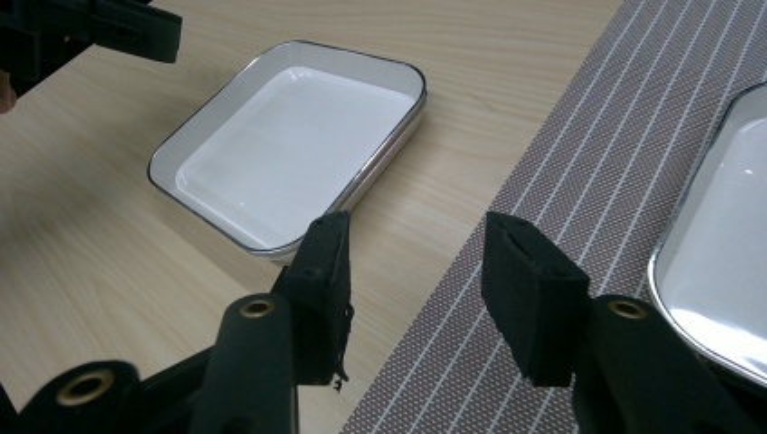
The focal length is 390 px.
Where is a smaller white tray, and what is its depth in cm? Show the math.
Pixel: (275, 158)
Edge pixels: (209, 219), (382, 60)
Apparent size = sqrt((382 - 209)^2 + (219 - 60)^2) = 235 px
Actual size ≈ 15.1 cm
Distance from the camera = focal length * actual size / apparent size = 390 * 15.1 / 235 = 25.1 cm
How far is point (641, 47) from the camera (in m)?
0.244
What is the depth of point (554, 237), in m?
0.190
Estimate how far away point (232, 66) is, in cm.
35.0
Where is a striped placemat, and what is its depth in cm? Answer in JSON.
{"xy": [677, 56], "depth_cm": 23.4}
